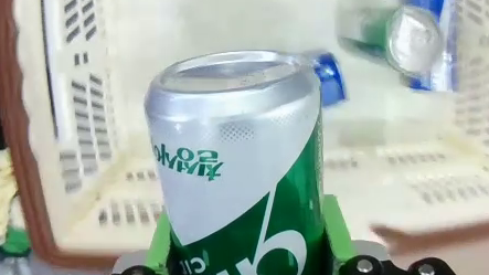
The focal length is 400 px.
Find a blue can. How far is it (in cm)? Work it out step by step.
Position in the image: (327, 64)
Edge pixels: (319, 51), (336, 103)
Size in the image = √((336 − 319)² + (103 − 51)²) = 55 px
Actual size ≈ 5.3 cm
Depth = focal length × actual size / size in the image = 400 × 5.3 / 55 = 38.5 cm
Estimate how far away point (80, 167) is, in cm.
30.5
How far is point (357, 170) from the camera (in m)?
0.36
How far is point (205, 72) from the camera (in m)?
0.12
